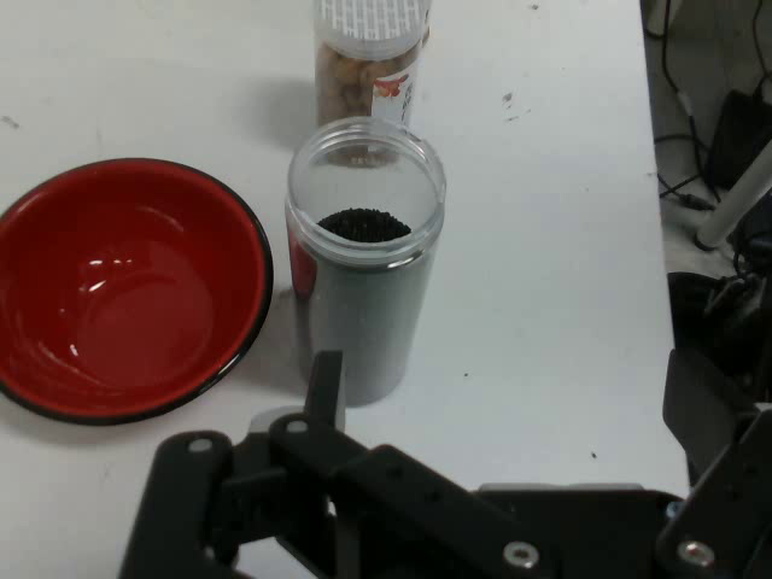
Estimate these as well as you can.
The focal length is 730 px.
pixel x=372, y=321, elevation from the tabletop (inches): 4.6
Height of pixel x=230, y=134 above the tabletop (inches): 0.0
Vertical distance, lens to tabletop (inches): 16.0
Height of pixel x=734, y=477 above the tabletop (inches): 11.7
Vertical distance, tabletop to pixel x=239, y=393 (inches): 0.0
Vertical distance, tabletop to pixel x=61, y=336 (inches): 0.6
